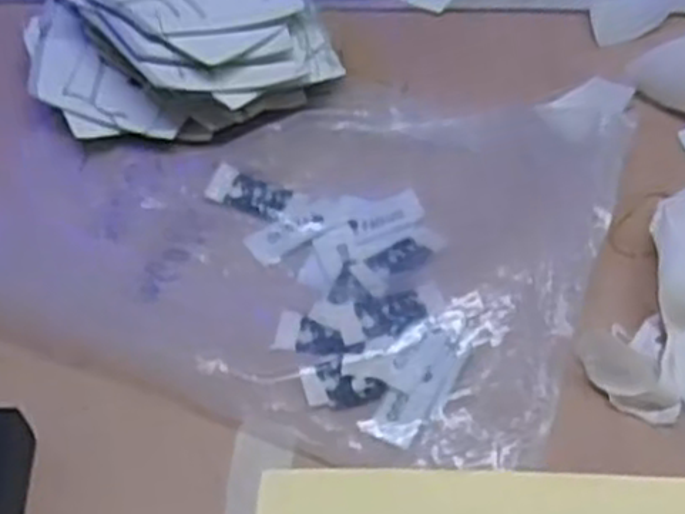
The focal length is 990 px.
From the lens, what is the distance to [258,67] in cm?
48.7

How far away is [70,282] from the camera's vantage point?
0.449 meters

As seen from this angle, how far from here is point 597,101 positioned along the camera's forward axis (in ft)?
1.646

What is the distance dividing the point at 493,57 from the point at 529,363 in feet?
0.698

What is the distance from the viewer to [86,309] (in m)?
0.440

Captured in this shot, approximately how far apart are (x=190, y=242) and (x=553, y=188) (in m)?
0.168

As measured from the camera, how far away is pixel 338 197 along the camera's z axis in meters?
0.475

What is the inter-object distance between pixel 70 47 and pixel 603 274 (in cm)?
28.6

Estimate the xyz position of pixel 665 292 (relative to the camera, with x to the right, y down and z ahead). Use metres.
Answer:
(0.137, 0.015, 0.409)

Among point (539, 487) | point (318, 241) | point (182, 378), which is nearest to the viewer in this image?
point (539, 487)

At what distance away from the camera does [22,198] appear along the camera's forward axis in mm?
478

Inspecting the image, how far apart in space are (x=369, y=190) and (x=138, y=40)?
0.127m

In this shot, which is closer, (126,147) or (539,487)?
(539,487)

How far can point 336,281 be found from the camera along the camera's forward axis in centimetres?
44.3

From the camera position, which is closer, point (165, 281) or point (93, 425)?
point (93, 425)

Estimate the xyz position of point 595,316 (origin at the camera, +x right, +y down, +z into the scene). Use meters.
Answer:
(0.109, 0.026, 0.418)

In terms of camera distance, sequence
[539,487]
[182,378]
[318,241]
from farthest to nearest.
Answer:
[318,241]
[182,378]
[539,487]

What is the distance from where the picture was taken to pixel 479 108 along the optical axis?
50.4 centimetres

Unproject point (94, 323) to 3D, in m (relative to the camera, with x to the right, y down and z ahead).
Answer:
(-0.104, 0.029, 0.435)

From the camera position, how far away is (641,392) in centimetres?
39.1

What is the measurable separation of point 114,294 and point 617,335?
0.713 ft

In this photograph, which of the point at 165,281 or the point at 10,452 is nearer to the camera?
the point at 10,452

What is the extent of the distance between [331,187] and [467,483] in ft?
0.545
